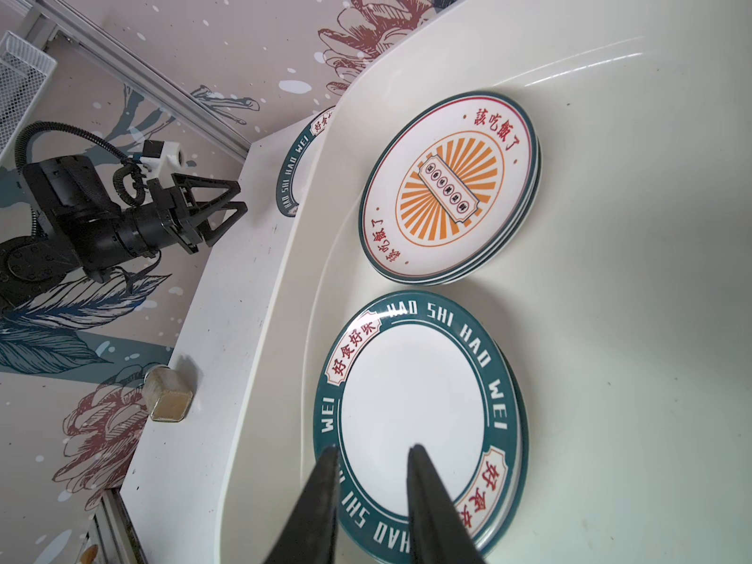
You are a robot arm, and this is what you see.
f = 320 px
Would you need to subtract from the plastic bin at column 657, row 293's x-coordinate to reach the centre's x? yes
Suppose two copies of the plastic bin at column 657, row 293 slid sideways at the same speed in opposite directions. Which way, left or right, is the one that exits the photo first going? right
